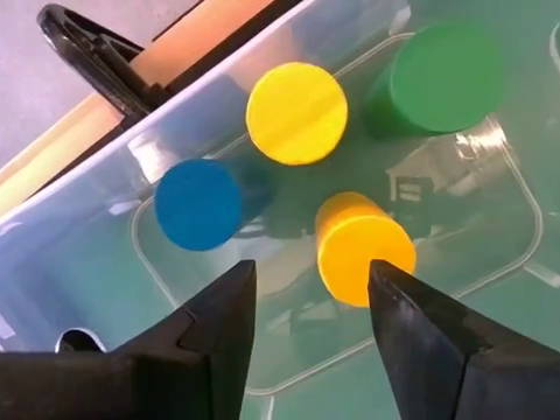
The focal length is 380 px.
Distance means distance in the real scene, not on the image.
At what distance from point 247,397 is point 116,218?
11.6 centimetres

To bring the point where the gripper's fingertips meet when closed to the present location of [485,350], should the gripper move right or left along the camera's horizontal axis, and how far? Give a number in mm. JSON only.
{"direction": "right", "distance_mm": 22}

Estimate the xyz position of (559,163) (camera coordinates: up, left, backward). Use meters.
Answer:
(0.020, -0.121, -0.162)

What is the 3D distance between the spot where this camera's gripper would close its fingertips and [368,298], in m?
0.02

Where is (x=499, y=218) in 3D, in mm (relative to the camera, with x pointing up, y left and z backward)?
(-4, -99, -168)

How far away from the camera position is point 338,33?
161 mm

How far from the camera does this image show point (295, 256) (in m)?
0.18

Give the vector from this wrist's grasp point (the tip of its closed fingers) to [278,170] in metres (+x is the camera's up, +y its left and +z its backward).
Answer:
(0.038, 0.011, -0.068)

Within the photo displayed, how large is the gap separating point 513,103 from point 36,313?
0.836 feet

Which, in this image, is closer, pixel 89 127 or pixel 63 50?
pixel 63 50

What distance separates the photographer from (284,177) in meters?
0.18

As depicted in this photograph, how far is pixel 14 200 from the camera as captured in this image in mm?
198

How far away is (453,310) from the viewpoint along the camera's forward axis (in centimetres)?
7.3

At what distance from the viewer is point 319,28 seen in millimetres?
157

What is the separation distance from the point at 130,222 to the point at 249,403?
114 millimetres

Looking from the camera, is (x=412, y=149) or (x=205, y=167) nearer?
(x=205, y=167)

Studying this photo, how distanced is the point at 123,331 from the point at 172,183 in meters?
0.12

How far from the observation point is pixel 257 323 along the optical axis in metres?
0.19

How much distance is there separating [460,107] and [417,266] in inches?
3.75

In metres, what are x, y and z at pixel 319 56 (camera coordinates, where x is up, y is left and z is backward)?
(0.067, -0.017, -0.165)

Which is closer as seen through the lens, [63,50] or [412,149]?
[63,50]

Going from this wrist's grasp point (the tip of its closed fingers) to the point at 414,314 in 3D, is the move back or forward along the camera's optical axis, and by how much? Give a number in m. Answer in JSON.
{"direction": "back", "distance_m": 0.033}

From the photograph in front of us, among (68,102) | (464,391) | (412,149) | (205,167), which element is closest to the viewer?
(464,391)

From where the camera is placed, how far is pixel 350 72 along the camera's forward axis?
0.17 m

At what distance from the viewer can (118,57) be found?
0.16m

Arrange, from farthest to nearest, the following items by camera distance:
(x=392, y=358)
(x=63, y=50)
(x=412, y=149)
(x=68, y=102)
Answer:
(x=68, y=102), (x=412, y=149), (x=63, y=50), (x=392, y=358)

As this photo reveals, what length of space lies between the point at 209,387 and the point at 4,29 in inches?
8.44
